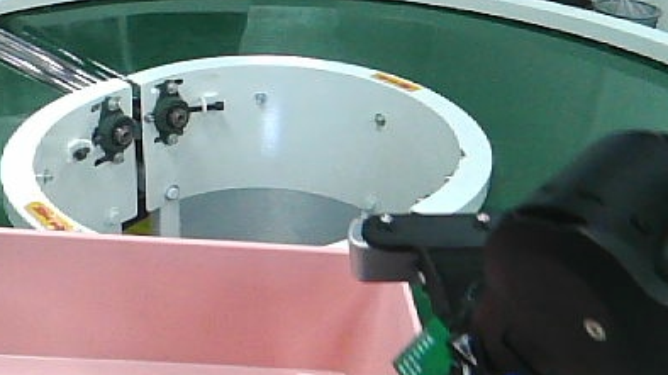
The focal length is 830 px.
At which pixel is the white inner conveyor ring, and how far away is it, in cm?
(270, 146), 140.8 cm
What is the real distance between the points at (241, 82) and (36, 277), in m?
0.887
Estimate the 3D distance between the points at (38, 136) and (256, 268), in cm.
66.2
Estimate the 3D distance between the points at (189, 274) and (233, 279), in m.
0.027
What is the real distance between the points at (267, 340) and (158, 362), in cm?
7.2
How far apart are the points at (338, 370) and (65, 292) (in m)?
0.189
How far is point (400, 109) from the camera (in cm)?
124.2
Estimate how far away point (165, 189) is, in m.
1.375
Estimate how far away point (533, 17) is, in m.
1.623
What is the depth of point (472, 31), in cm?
170.7
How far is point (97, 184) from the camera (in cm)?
126.3
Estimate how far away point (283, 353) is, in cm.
54.5
